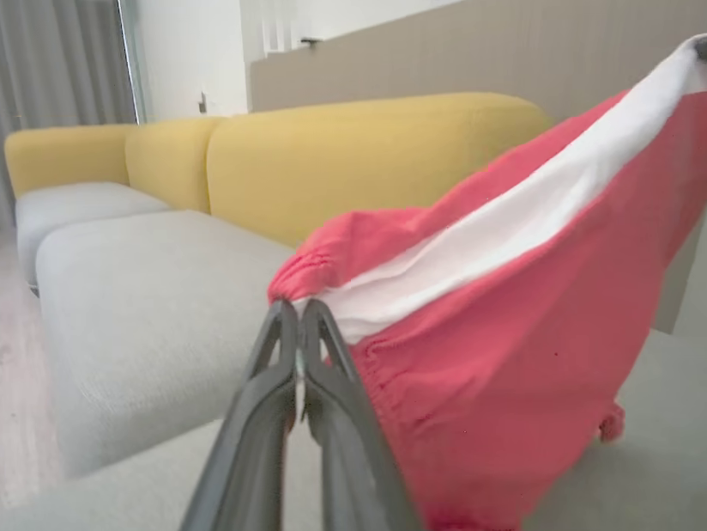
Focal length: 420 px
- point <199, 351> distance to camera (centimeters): 54.9
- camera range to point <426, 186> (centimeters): 76.8
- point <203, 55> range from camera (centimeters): 200.6
